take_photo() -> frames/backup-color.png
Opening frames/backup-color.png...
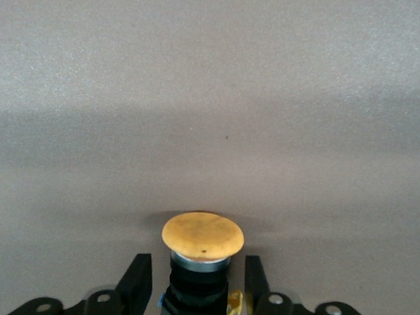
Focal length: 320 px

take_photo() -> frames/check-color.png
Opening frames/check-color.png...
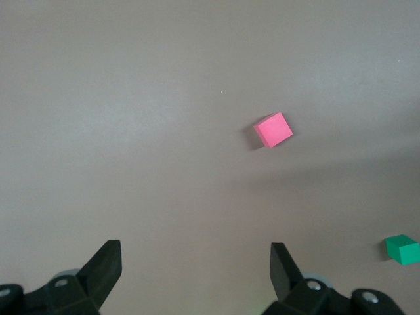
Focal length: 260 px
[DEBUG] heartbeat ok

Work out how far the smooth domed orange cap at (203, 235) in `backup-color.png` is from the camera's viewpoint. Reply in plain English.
Approximately 14.6 cm.
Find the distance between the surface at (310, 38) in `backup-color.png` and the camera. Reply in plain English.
Looks like 14.7 cm.
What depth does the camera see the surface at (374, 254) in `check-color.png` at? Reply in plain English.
67.3 cm from the camera.
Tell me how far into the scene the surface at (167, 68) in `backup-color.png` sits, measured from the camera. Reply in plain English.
The camera is 15.6 cm from the surface at (167, 68) in `backup-color.png`.
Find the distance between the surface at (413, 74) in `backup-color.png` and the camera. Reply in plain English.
Its depth is about 14.6 cm.
